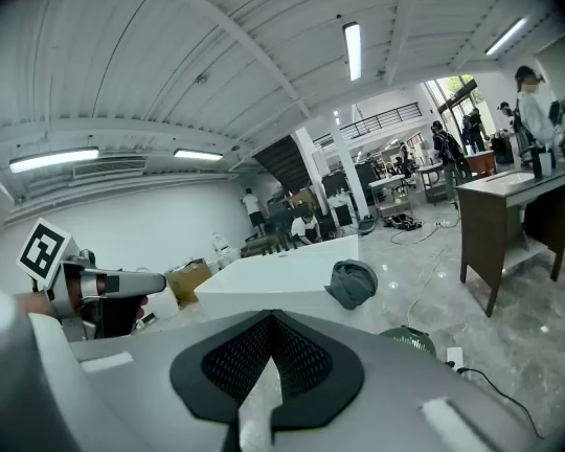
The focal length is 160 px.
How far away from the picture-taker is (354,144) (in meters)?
7.045

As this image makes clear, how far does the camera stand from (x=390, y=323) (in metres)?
0.864

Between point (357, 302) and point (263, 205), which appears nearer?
point (357, 302)

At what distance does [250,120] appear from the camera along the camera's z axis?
277.2 centimetres

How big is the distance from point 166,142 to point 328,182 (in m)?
3.366

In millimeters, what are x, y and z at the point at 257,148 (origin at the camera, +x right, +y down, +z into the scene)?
(-594, -1938, 3703)

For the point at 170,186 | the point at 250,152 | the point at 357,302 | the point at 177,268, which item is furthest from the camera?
the point at 250,152

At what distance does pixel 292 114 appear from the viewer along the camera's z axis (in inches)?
123.53

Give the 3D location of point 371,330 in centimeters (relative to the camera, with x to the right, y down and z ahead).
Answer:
(62.6, 70.8, 89.1)

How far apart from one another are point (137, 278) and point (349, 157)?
364.9 cm

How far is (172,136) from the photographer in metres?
1.949

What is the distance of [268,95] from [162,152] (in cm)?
207.8

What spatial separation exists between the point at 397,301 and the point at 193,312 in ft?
8.603

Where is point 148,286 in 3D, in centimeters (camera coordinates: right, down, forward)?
(-15.3, 6.7, 13.9)

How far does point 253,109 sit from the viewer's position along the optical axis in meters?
2.457

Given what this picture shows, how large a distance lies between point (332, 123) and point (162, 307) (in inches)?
187.79

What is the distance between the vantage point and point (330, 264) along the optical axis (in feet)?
3.166

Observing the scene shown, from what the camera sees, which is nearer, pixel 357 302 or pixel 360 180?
pixel 357 302

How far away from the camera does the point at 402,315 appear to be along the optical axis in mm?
878

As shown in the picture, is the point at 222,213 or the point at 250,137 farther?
the point at 222,213

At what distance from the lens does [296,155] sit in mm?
4425

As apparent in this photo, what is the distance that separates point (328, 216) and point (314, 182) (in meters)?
0.938

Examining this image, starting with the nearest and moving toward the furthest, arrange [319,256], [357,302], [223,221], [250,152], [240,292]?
[357,302]
[240,292]
[319,256]
[250,152]
[223,221]
